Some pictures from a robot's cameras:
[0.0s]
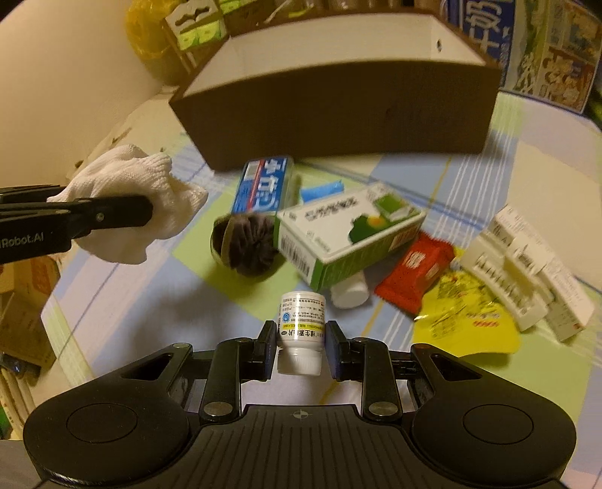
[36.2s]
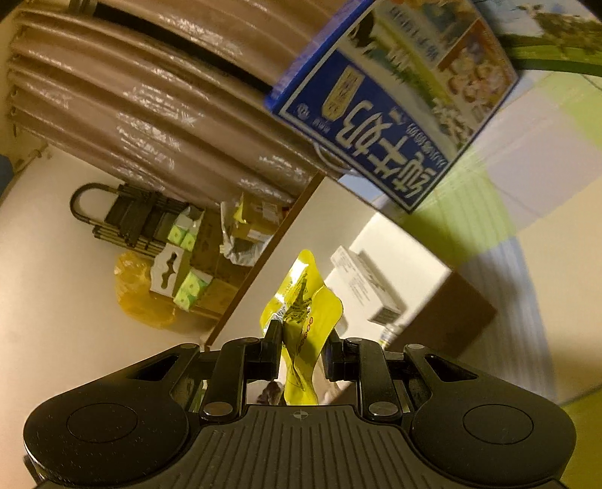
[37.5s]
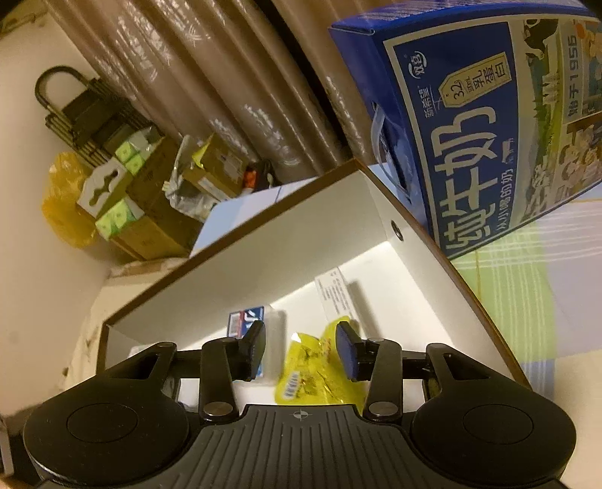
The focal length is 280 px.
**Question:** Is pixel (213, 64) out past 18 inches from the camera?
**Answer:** yep

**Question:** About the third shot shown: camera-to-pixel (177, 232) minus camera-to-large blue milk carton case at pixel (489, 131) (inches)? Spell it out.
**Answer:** thirty-five inches

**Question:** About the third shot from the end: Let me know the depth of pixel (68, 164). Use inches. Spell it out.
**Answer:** forty-four inches

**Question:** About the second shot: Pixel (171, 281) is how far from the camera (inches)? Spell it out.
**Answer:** fifty-six inches

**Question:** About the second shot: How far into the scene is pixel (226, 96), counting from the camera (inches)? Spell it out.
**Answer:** forty-six inches

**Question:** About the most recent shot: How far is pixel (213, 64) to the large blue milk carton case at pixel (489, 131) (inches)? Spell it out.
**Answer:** fifty-three inches

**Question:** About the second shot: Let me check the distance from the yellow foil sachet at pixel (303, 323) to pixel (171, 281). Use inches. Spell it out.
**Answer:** fifty-eight inches

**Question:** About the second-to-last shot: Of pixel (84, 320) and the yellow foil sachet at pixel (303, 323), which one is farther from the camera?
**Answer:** pixel (84, 320)

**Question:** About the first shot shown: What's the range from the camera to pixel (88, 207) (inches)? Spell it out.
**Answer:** five inches

